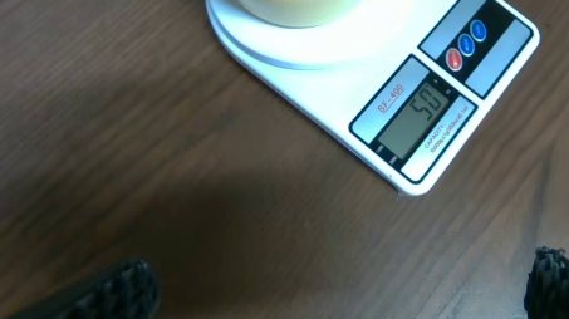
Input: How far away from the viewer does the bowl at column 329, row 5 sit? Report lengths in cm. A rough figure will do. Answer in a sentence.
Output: From the viewpoint of this photo, the bowl at column 329, row 5 is 22 centimeters away.
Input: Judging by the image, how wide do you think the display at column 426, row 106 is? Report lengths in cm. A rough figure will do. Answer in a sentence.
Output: Edge to edge, the display at column 426, row 106 spans 2 centimeters.
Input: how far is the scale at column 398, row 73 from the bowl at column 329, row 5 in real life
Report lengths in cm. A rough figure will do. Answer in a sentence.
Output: The straight-line distance between the bowl at column 329, row 5 and the scale at column 398, row 73 is 7 centimeters.
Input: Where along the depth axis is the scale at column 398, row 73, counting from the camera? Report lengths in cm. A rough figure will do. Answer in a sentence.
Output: Along the camera's viewing axis, the scale at column 398, row 73 is 26 centimeters out.
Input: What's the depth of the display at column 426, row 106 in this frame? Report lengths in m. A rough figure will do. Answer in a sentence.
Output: From the viewpoint of this photo, the display at column 426, row 106 is 0.26 meters away.
